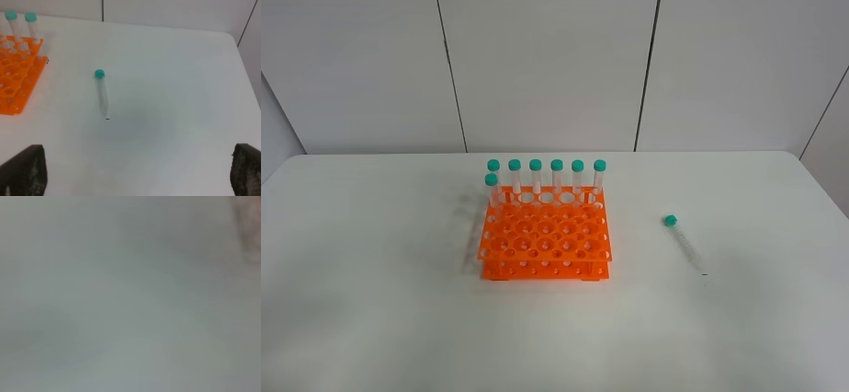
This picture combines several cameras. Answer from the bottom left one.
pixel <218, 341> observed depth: 13 in
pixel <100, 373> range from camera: 12 in
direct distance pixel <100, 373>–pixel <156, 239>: 6 in
